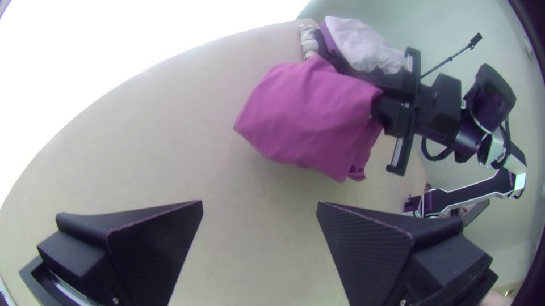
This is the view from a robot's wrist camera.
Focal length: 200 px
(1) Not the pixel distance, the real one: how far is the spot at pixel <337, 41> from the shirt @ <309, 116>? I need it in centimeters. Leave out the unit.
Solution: 33.3
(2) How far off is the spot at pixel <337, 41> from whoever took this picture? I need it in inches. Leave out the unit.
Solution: 15.2
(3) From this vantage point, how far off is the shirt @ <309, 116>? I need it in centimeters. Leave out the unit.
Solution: 19.6
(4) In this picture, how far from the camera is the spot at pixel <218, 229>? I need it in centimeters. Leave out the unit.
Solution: 26.6
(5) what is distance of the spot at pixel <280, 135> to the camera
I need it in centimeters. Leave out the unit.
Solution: 21.4
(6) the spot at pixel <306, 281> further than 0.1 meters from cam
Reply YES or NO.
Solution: YES.
